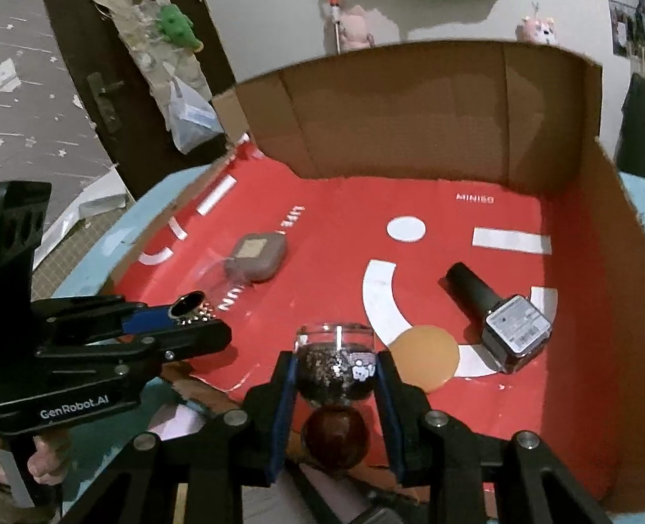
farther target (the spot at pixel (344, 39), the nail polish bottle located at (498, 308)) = spot at pixel (344, 39)
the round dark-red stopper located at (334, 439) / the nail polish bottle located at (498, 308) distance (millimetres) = 116
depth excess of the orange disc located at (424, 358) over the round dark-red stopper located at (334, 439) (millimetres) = 56
